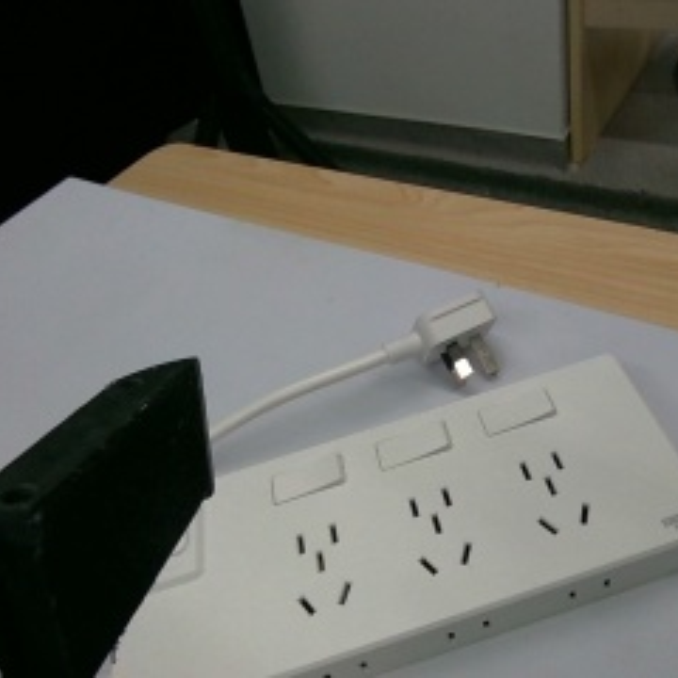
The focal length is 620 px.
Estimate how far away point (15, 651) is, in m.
0.060
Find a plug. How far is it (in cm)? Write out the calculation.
Position in the image: (456, 326)
Endpoints: (451, 302), (465, 380)
Apparent span = sqrt((465 - 451)^2 + (380 - 302)^2) = 79 px
Actual span: about 3.8 cm
Distance = focal length * actual span / apparent span = 620 * 3.8 / 79 = 29.8 cm
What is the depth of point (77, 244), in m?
0.441
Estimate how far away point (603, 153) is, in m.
1.510
